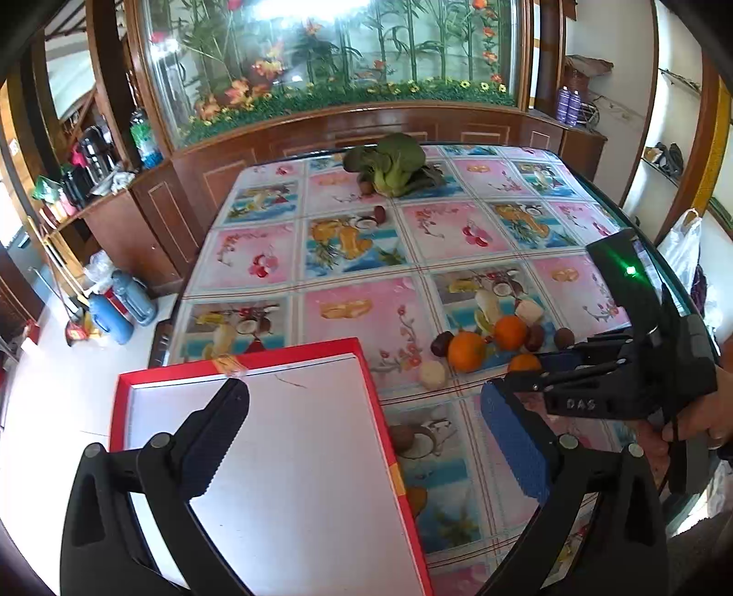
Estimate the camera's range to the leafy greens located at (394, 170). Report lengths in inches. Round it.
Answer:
Close to 16 inches.
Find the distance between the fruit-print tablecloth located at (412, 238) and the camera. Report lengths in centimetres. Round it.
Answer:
It's about 37 centimetres away.
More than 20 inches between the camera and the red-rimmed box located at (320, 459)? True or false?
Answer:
false
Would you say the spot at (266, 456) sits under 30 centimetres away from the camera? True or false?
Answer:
true
